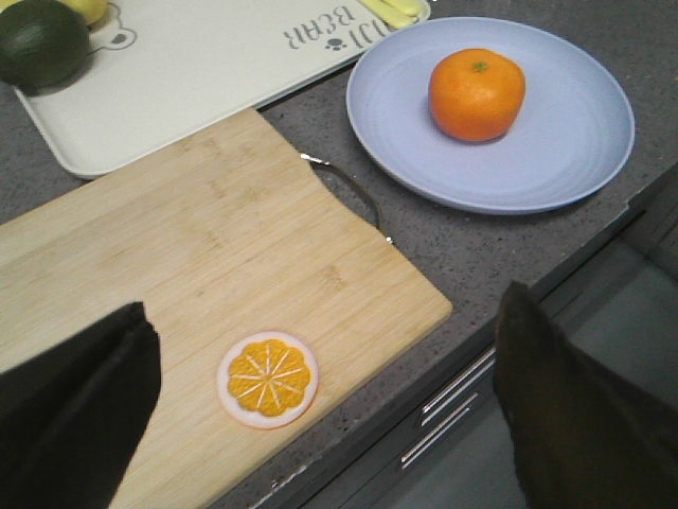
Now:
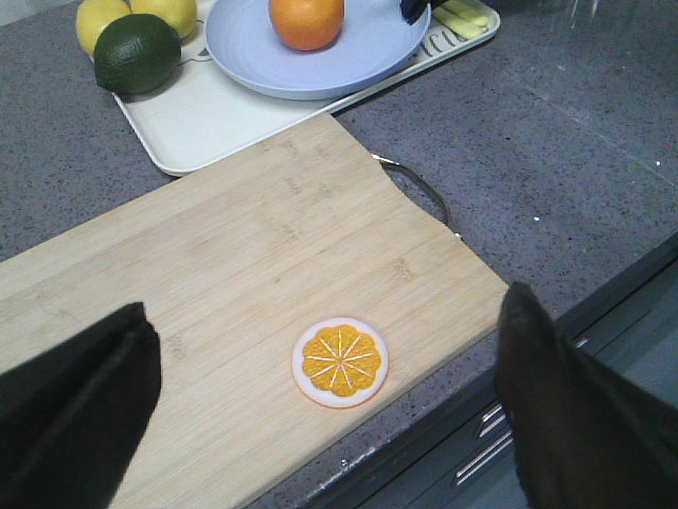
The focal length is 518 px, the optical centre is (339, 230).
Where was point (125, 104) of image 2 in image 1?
[28, 98]
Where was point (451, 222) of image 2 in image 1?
[383, 224]
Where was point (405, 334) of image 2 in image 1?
[336, 346]
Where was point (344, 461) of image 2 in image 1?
[274, 482]
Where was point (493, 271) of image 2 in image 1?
[424, 276]
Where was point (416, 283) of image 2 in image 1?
[347, 291]
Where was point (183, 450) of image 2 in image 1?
hidden
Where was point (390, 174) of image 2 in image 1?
[320, 174]
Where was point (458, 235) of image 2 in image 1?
[389, 239]
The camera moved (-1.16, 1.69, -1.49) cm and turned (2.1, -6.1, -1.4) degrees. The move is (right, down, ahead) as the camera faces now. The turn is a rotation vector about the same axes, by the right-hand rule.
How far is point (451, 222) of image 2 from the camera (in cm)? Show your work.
In image 1: (383, 224)
Lens distortion: small
With the camera's turn undone = (383, 224) rotated by (-2.1, 6.1, 1.4) degrees = (439, 245)
Parallax in y = 245 − 222 = 23 px
Pixels from centre = 245 − 230 = 15 px
Depth = (focal length × move down − pixels from centre × move ahead) ÷ parallax = (518 × 1.69 − 15 × (-1.49)) ÷ 23 = (875.42 − (-22.35)) ÷ 23 = 897.77 ÷ 23 = 39.0 cm
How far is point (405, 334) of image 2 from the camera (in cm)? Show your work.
In image 1: (336, 346)
Lens distortion: small
With the camera's turn undone = (336, 346) rotated by (-2.1, 6.1, 1.4) degrees = (388, 367)
Parallax in y = 367 − 334 = 33 px
Pixels from centre = 367 − 230 = 137 px
Depth = (focal length × move down − pixels from centre × move ahead) ÷ parallax = (518 × 1.69 − 137 × (-1.49)) ÷ 33 = (875.42 − (-204.13)) ÷ 33 = 1079.55 ÷ 33 = 32.7 cm
